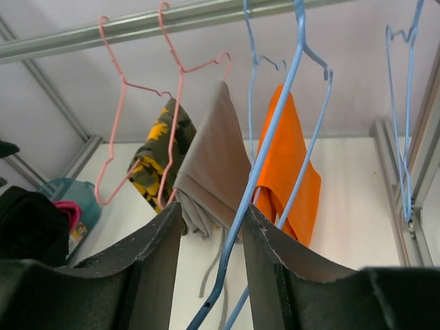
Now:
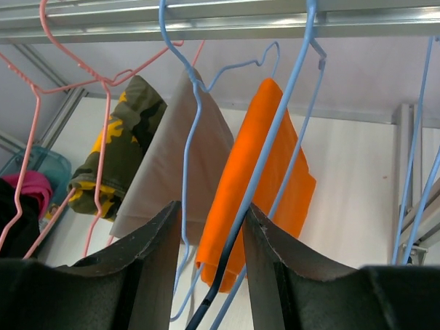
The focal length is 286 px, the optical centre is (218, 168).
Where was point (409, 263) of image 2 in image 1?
[411, 223]
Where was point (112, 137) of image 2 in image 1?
[161, 132]
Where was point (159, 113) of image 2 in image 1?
[190, 126]
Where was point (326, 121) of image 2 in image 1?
[319, 140]
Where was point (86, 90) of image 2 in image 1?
[103, 139]
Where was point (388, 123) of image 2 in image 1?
[368, 136]
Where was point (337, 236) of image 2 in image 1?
[347, 219]
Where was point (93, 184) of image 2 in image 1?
[152, 161]
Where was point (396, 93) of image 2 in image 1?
[369, 112]
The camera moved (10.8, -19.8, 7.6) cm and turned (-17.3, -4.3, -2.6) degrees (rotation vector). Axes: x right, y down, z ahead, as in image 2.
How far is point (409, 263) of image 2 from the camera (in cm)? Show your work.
Match in image 1: (411, 223)
Lens distortion: small
Corrected for the turn = (411, 223) rotated by (17.3, 4.3, 2.6) degrees = (439, 146)
Parallax in y = 146 - 263 = -117 px
Pixels from centre = 146 - 168 = -22 px
Depth = (focal length · move down - pixels from centre · move ahead) / parallax = (286 · (-19.8) - (-22) · 7.6) / (-117) = (-5662.8 - (-167.2)) / (-117) = -5495.6 / (-117) = 47.0 cm
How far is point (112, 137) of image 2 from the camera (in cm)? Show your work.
Match in image 1: (161, 132)
Lens distortion: small
Corrected for the turn = (161, 132) rotated by (17.3, 4.3, 2.6) degrees = (183, 37)
Parallax in y = 37 - 137 = -100 px
Pixels from centre = 37 - 168 = -131 px
Depth = (focal length · move down - pixels from centre · move ahead) / parallax = (286 · (-19.8) - (-131) · 7.6) / (-100) = (-5662.8 - (-995.6)) / (-100) = -4667.2 / (-100) = 46.7 cm
